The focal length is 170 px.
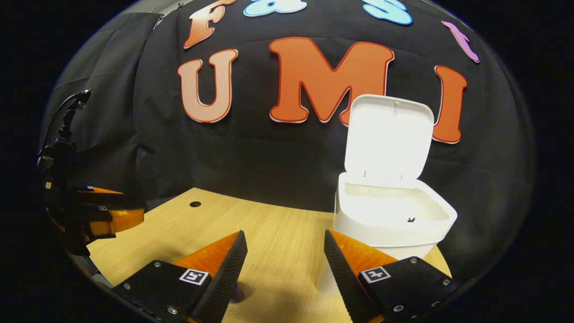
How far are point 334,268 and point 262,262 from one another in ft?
1.26

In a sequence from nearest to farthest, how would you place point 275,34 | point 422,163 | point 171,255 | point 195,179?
point 422,163 < point 171,255 < point 275,34 < point 195,179

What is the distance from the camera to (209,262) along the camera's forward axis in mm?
82

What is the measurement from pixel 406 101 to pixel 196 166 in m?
0.86

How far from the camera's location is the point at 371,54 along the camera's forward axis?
35.9cm

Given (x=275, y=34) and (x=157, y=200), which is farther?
(x=157, y=200)

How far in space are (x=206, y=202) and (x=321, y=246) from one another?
1.807 feet

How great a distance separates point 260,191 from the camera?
2.309 ft

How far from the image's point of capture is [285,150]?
579 millimetres

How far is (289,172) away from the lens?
2.030 ft

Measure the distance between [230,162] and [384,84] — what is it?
650 mm

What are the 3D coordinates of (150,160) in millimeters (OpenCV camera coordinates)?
(-709, -6, 668)

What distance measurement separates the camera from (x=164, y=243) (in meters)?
0.38

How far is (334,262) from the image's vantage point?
0.327ft

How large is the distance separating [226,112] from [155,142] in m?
0.47

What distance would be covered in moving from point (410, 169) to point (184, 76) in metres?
0.87

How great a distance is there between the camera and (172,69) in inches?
21.13

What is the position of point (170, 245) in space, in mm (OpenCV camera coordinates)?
(-368, 305, 377)

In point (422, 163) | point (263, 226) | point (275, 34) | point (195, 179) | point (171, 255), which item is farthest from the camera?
point (195, 179)

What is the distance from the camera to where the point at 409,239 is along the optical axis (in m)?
0.17

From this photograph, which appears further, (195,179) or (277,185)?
(195,179)

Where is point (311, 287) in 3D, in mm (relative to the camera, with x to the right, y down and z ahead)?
(63, 346, 297)
